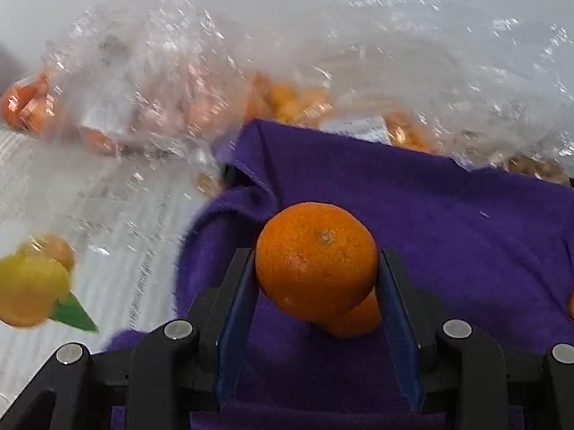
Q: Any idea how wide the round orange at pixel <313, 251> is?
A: 3.9 cm, roughly.
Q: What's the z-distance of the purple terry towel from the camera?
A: Approximately 26.7 cm.
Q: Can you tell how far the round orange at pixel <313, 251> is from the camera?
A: About 10.7 cm.
